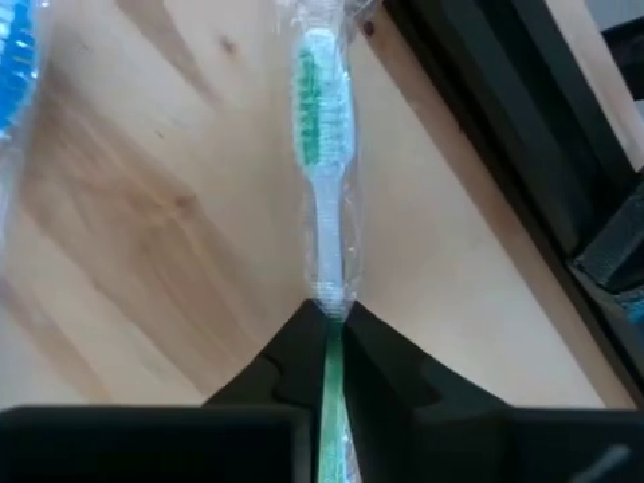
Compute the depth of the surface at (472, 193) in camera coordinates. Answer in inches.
4.6 inches
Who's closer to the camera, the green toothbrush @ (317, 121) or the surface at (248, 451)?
the surface at (248, 451)
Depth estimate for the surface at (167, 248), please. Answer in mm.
102 millimeters
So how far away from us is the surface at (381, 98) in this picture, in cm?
10.7 centimeters
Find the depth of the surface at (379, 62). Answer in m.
0.105 meters
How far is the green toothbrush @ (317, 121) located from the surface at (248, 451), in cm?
8.3 centimeters
